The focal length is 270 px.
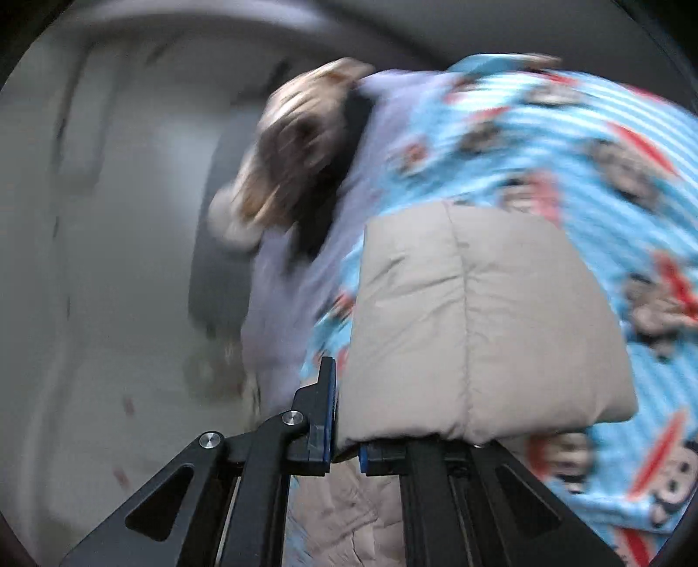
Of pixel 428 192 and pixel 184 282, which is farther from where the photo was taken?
pixel 184 282

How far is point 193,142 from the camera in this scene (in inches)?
49.32

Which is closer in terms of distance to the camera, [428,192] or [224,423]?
[428,192]

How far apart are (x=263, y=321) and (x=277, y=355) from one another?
47.9cm

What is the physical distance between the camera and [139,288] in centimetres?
163.1

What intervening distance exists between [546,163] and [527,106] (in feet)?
0.246

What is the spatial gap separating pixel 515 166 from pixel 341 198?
0.425 metres

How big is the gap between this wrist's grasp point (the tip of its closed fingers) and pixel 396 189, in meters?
0.374

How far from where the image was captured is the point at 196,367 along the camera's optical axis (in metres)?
2.017

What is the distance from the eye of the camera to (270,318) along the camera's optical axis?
1323 millimetres

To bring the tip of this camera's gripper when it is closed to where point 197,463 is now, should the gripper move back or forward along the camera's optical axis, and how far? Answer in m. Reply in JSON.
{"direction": "back", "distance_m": 0.076}

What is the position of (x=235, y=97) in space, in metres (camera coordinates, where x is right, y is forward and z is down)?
(-0.631, 1.172, -1.185)

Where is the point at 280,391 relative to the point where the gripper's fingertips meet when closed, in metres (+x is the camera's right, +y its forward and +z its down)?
(-0.209, 0.733, 0.277)

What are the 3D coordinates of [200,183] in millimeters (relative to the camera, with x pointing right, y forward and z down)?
(-876, 1399, -711)

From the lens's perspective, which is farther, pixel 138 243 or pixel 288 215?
pixel 138 243

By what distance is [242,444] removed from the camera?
0.220 feet

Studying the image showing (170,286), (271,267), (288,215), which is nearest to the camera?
(288,215)

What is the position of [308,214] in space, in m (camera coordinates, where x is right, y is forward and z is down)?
(-0.083, 0.637, -0.206)

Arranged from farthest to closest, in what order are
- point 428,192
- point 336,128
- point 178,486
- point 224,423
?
point 224,423 → point 336,128 → point 428,192 → point 178,486

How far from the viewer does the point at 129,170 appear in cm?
120.8

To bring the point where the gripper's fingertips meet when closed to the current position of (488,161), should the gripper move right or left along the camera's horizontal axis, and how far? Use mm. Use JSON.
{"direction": "right", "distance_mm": 167}

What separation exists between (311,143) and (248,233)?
3.229ft

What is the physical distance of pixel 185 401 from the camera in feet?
6.824

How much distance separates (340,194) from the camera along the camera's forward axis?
1.919 feet

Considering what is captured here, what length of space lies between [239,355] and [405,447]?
212.1cm

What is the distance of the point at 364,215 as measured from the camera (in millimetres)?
523

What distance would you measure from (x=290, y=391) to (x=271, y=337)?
37.8 centimetres
